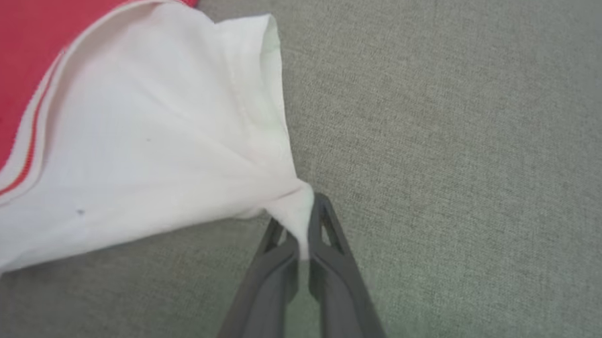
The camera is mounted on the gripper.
pixel (x=513, y=1) distance from lens (mm): 232
sensor-to-pixel (x=134, y=271) distance (mm): 134
pixel (x=400, y=215) depth estimate (mm): 158
